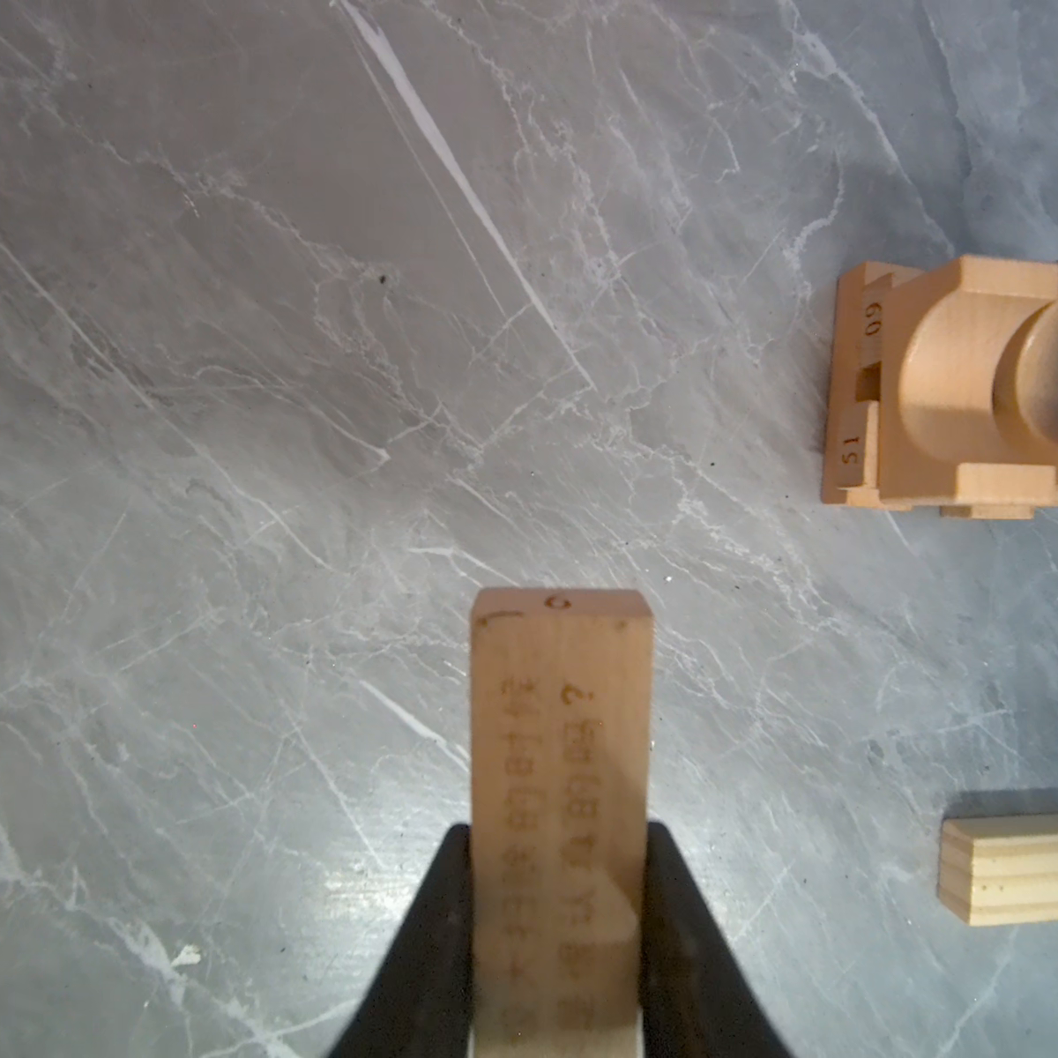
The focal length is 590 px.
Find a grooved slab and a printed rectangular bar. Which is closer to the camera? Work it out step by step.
Grooved slab: pixel (1027, 865), depth ≈ 20.7 cm
Printed rectangular bar: pixel (562, 715), depth ≈ 8.0 cm
Compare the depths: 8.0 < 20.7
Closer to the camera: printed rectangular bar
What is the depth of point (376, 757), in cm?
18.7
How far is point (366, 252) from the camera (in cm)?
18.4
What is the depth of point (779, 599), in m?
0.21
